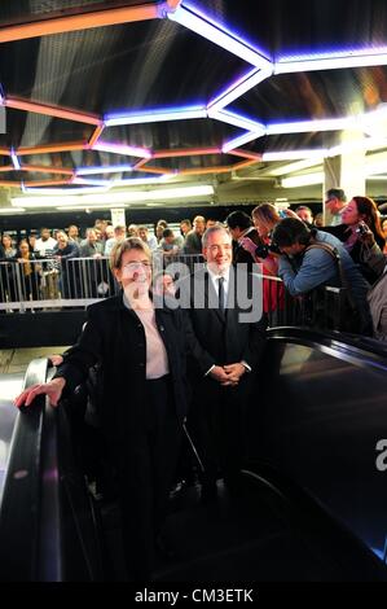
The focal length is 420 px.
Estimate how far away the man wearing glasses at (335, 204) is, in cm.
428.1
